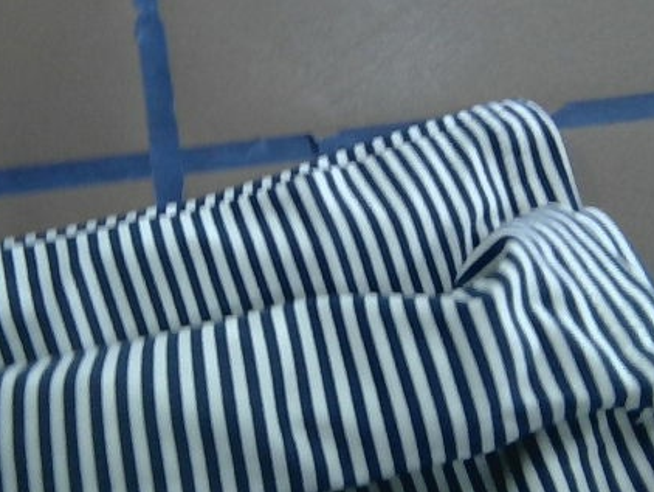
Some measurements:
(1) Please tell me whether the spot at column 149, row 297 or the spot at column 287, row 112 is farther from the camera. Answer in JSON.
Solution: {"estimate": "spot at column 287, row 112"}
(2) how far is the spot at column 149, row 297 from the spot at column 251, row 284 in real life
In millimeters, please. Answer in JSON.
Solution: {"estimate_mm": 30}
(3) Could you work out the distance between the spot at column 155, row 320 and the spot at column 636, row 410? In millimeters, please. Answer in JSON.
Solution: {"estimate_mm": 137}
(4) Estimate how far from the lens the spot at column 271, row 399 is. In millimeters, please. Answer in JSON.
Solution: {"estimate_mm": 192}
